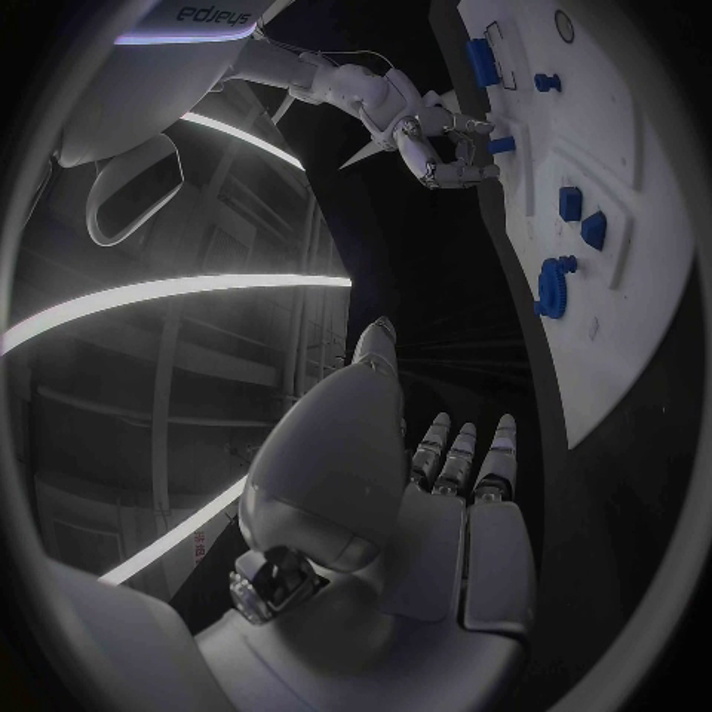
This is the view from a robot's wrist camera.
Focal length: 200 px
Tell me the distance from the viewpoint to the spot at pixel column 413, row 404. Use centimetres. 101.0 cm
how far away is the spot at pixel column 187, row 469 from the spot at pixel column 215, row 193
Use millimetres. 2656 mm
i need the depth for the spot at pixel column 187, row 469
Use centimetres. 169.3 cm
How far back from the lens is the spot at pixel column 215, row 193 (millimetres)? 1825 mm
